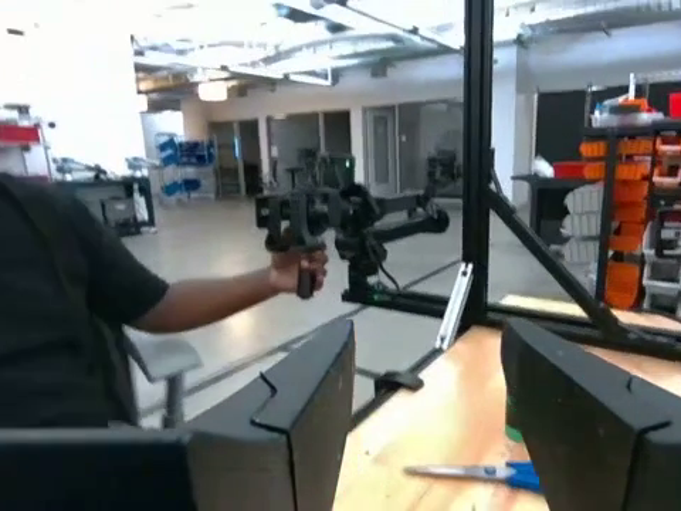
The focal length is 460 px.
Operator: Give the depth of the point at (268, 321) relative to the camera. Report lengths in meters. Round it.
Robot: 3.2
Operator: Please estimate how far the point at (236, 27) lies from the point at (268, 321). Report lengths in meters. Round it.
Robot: 3.5
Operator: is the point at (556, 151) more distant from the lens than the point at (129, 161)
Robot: no
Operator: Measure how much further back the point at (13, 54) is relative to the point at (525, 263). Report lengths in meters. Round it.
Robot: 0.8
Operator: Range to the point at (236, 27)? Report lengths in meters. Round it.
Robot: 5.0
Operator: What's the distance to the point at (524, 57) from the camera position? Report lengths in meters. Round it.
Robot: 4.7
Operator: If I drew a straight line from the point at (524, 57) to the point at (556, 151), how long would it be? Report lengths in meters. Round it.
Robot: 1.2
